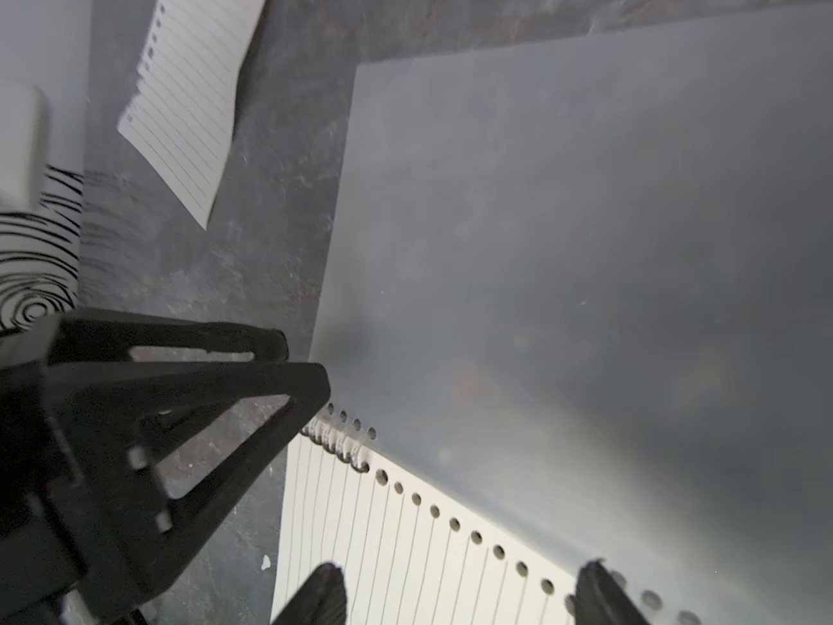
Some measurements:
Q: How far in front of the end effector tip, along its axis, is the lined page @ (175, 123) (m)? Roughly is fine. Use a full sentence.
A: Along where the gripper points, the separation between its tips and the lined page @ (175, 123) is 0.26m.
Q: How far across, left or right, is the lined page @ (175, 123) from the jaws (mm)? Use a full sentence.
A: The off-center distance of the lined page @ (175, 123) from the gripper centerline is 199mm left.
